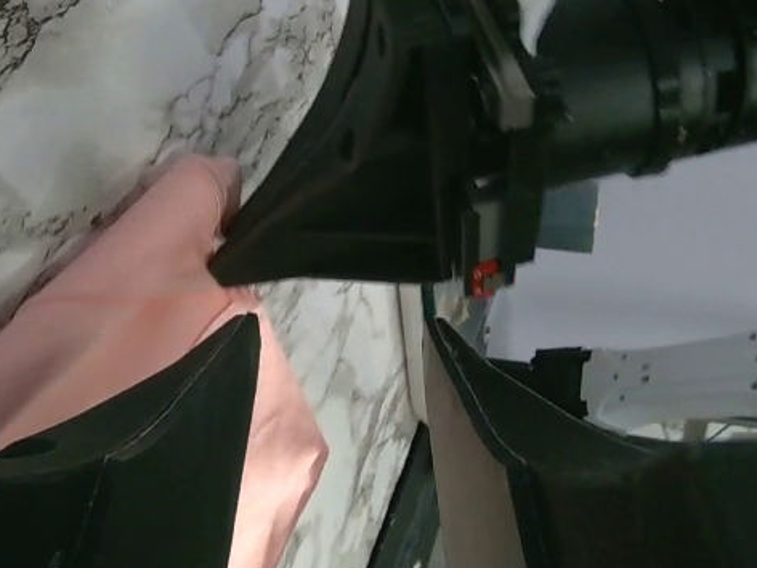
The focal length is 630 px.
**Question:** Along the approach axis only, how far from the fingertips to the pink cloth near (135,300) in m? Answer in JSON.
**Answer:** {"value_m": 0.021}

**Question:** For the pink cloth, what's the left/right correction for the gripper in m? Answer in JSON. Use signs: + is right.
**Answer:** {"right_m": -0.059}

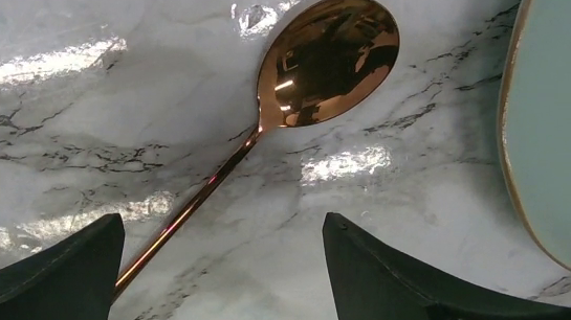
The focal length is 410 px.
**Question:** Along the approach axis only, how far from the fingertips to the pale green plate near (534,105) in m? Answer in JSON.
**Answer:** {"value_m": 0.036}

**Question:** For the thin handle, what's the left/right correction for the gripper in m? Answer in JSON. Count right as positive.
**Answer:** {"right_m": -0.039}

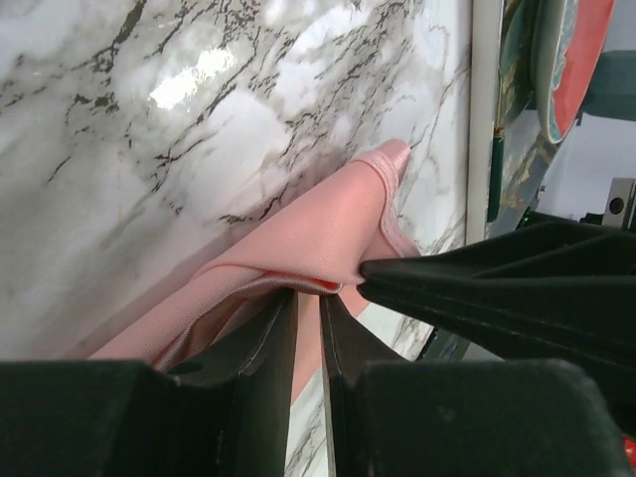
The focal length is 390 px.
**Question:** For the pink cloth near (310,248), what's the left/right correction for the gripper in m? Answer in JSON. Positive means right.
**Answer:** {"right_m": 0.003}

